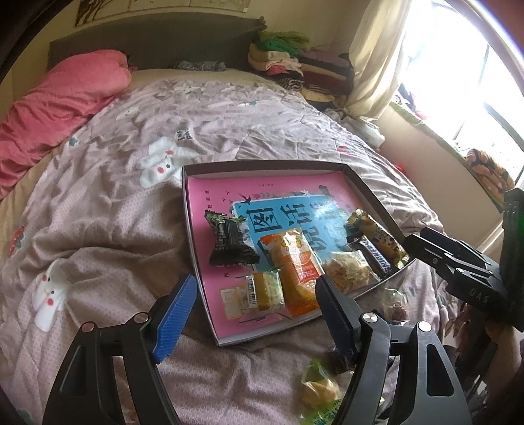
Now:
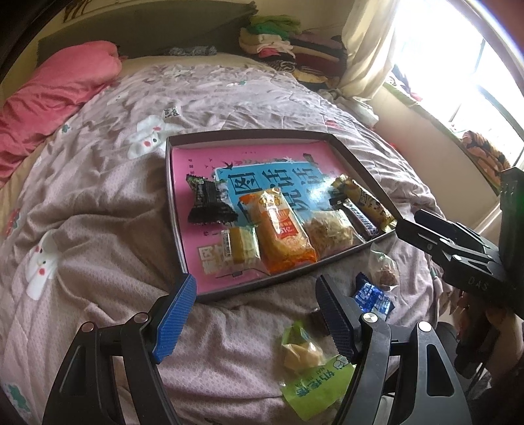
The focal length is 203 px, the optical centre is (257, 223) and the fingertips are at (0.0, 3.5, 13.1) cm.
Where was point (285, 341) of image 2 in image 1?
[304, 378]
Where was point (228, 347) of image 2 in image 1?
[253, 388]
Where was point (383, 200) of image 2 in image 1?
[396, 234]
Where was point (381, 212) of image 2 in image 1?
[394, 248]
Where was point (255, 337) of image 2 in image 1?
[277, 376]
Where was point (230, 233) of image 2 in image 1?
[254, 279]
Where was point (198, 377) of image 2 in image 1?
[224, 416]
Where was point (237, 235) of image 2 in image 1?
[261, 281]
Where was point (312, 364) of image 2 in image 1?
[329, 399]
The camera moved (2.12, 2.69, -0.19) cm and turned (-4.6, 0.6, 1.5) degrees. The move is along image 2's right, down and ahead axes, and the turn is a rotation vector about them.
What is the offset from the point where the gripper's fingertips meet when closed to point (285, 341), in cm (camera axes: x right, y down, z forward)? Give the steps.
In image 1: (304, 378)
Lens distortion: too large to triangulate
Depth ≈ 15.6 cm
Right of the camera ≈ 2.4 cm
Down from the camera ≈ 10.4 cm
Offset = (right, down, depth) - fingertips = (2.4, 10.4, 15.6) - (0.0, 3.5, 13.1) = (2.4, 6.9, 2.5) cm
Between the fingers? no
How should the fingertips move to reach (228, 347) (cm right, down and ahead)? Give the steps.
In image 1: (253, 388)
Lens distortion: too large to triangulate
Depth ≈ 13.9 cm
Right of the camera ≈ -2.3 cm
Down from the camera ≈ 9.9 cm
Offset = (right, down, depth) - fingertips = (-2.3, 9.9, 13.9) - (0.0, 3.5, 13.1) = (-2.3, 6.4, 0.8) cm
Between the fingers? no
